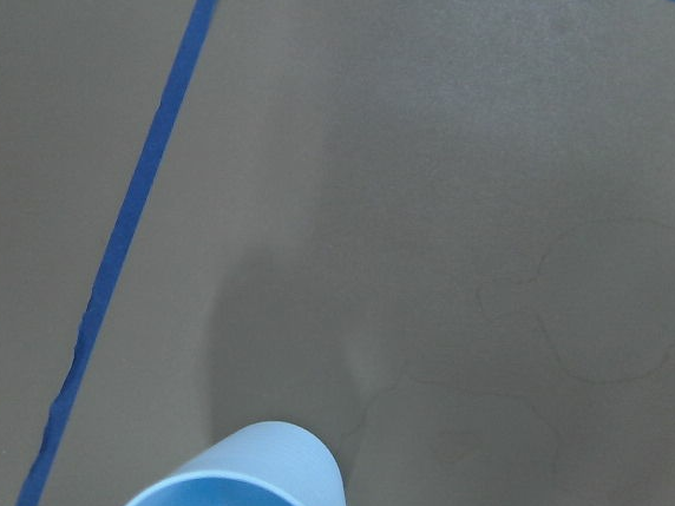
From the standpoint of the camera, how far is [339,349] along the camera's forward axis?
0.762ft

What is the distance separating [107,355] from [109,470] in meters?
0.051

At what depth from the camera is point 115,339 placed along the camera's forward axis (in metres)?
0.241

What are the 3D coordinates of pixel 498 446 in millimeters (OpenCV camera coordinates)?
(66, 80, 226)

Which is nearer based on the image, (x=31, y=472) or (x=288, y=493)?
(x=288, y=493)

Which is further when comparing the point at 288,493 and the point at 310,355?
the point at 310,355

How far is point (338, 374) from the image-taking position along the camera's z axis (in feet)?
0.762

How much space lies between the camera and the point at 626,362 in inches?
8.76

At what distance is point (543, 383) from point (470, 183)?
88 millimetres

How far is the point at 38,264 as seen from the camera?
0.244 metres

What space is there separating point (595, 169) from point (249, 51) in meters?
0.154

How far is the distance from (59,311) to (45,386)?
3.5cm

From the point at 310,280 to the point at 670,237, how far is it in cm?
14.7

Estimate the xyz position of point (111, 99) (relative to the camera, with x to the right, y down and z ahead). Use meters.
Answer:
(-0.102, -0.069, 0.242)

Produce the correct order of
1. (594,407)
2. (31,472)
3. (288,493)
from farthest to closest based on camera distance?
1. (31,472)
2. (594,407)
3. (288,493)

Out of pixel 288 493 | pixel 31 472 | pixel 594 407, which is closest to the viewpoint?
pixel 288 493

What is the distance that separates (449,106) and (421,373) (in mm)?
112

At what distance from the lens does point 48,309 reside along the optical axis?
0.244 meters

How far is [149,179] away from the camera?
0.787 ft

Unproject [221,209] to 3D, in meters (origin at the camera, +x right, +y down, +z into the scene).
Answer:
(-0.051, -0.019, 0.237)

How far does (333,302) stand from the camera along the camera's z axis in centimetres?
23.3

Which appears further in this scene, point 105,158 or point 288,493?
point 105,158

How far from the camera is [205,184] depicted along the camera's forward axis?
0.238 meters
